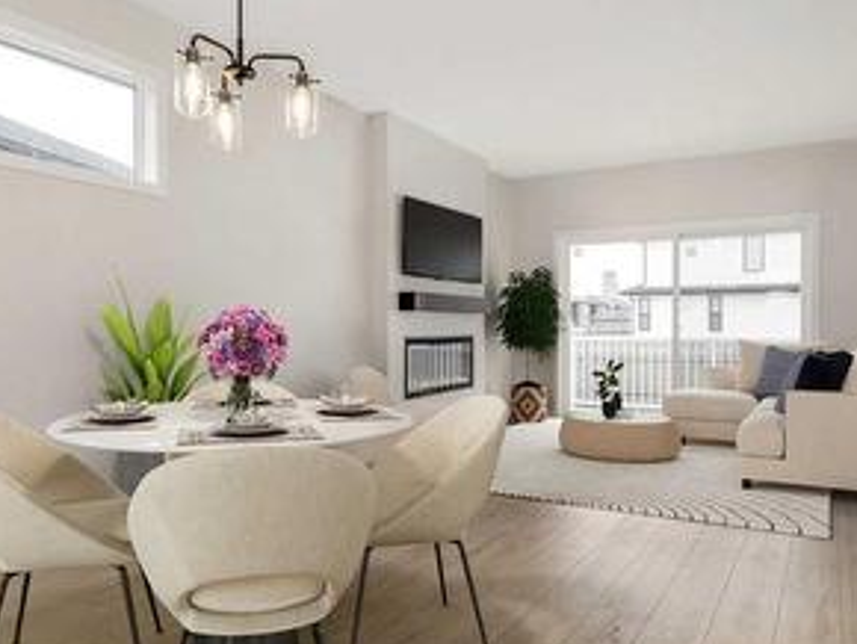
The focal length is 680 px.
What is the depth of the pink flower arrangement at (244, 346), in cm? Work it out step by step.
Edges: (197, 342), (289, 342)
True size ~ 27.6 cm
Size in the image = 289 - 197 = 92 px
Distance = focal length * true size / size in the image = 680 * 27.6 / 92 = 204.0 cm
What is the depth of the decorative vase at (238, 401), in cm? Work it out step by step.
Edges: (240, 373), (239, 423)
True size ~ 15.7 cm
Size in the image = sqrt((240 - 239)**2 + (423 - 373)**2) = 50 px
Distance = focal length * true size / size in the image = 680 * 15.7 / 50 = 213.5 cm
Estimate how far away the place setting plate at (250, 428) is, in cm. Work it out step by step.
Edges: (211, 431), (289, 431)
True size ~ 21.9 cm
Size in the image = 289 - 211 = 78 px
Distance = focal length * true size / size in the image = 680 * 21.9 / 78 = 190.9 cm
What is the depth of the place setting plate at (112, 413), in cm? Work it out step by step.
Edges: (76, 418), (156, 418)
True size ~ 25.5 cm
Size in the image = 156 - 76 = 80 px
Distance = focal length * true size / size in the image = 680 * 25.5 / 80 = 216.8 cm
